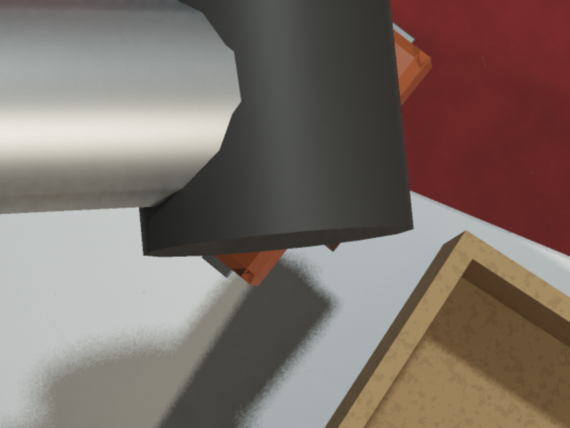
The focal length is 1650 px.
What is the true 3D distance from point (x=276, y=86) to point (x=465, y=394)? (Unit: m)
0.476
For this image, determine the depth of point (x=276, y=86). (Unit: m)
0.492
For point (x=535, y=113) and point (x=567, y=381), which is farther from the camera?
point (x=535, y=113)
Which is closest to the camera between point (x=465, y=394) and point (x=124, y=204)?
point (x=124, y=204)
